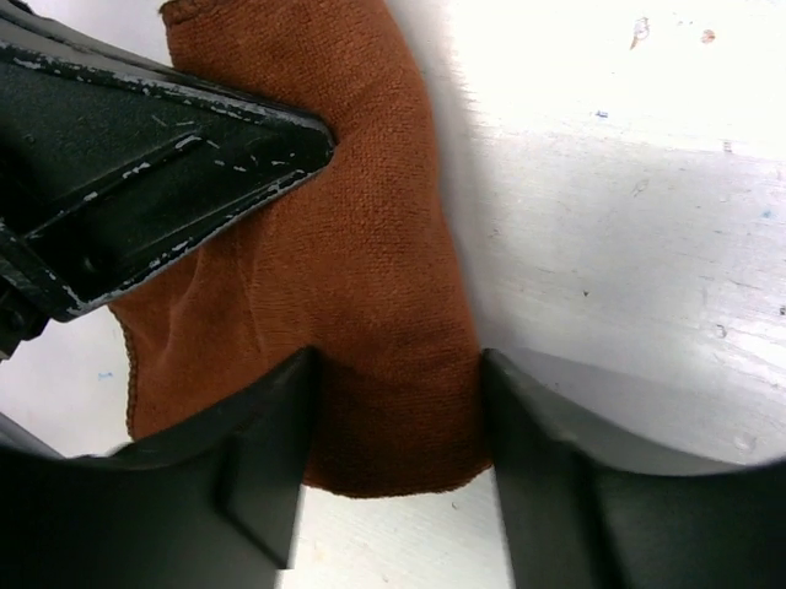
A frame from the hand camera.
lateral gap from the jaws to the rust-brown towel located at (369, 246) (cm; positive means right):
-0.8
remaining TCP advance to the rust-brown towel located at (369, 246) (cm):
1.5
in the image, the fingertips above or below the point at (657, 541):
above
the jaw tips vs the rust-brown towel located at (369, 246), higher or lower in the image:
lower
